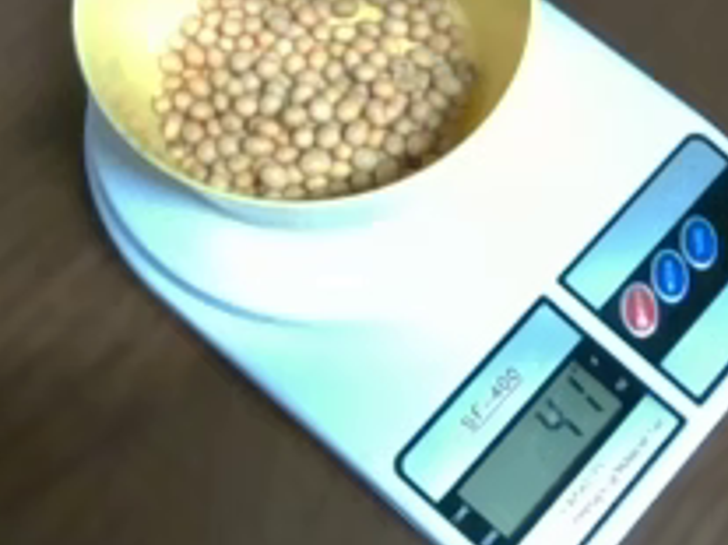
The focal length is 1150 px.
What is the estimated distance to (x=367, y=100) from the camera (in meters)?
0.325

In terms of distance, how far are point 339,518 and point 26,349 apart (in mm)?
110

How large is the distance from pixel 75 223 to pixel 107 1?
0.084 meters

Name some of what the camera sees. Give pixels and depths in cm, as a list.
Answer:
- white scale (483, 385): 32.2 cm
- pale-yellow bowl (307, 50): 33.3 cm

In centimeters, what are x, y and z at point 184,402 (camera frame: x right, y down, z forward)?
(-5.3, 4.0, 34.6)

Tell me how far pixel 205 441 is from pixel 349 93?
0.362 feet

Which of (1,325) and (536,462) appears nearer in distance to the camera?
(536,462)

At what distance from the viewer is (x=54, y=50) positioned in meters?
0.397

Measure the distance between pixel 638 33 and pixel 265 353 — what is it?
0.565ft

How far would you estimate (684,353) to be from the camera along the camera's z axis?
0.328m

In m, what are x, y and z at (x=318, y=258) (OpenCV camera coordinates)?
(-0.012, -0.003, 0.311)

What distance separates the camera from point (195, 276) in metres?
0.321

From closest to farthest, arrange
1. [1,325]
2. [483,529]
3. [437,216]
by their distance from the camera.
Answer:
1. [483,529]
2. [437,216]
3. [1,325]

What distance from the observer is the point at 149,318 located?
14.08 inches

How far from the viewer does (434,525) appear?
30.9 cm

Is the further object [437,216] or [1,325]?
[1,325]

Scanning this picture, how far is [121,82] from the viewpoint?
31.5cm

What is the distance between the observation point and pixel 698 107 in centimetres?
37.8
